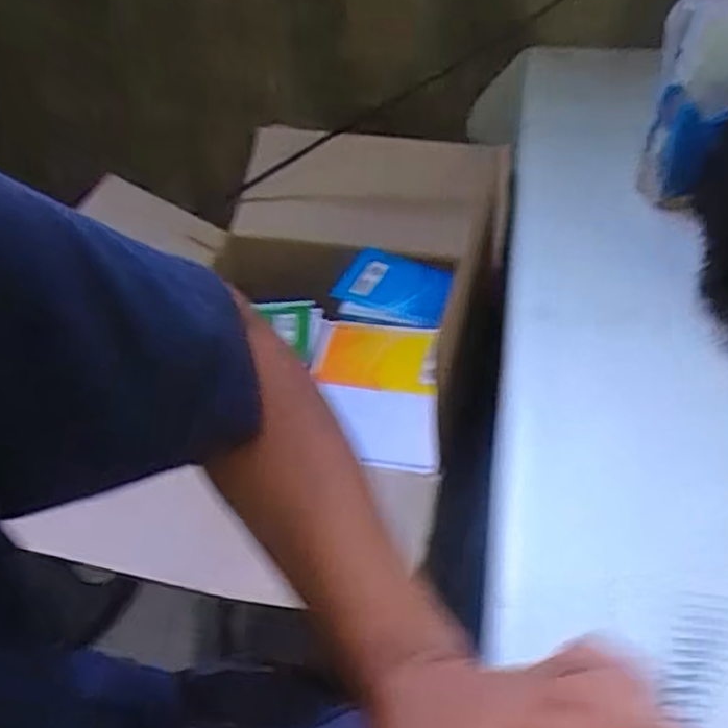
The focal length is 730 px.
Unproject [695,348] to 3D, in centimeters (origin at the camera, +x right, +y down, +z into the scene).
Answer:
(23.1, -1.0, 49.4)

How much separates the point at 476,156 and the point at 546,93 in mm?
119

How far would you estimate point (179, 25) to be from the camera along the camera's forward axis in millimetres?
1040

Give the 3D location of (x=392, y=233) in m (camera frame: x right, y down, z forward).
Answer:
(0.032, -0.141, 0.785)

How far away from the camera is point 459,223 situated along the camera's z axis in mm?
762

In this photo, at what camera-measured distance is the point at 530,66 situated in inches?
33.09

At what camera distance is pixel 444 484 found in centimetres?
80.0

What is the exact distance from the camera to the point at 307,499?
346mm

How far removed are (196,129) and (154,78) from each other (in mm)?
89

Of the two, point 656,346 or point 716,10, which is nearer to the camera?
point 656,346

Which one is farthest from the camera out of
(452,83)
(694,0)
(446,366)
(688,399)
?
(452,83)

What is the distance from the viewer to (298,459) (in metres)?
0.35

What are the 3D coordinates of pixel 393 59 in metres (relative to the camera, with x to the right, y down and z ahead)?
(0.043, -0.425, 1.024)

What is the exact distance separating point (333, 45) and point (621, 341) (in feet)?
2.32

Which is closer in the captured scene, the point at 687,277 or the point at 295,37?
the point at 687,277

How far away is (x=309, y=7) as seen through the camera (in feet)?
3.28

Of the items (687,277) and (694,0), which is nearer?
(687,277)

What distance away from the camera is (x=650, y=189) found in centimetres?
62.0

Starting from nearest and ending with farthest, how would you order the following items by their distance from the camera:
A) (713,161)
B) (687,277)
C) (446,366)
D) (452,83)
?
(687,277)
(713,161)
(446,366)
(452,83)

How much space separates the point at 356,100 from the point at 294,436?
2.743 feet

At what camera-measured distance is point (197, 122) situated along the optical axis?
1120mm

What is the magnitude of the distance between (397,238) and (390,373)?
191 millimetres

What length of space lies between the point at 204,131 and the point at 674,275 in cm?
81.0
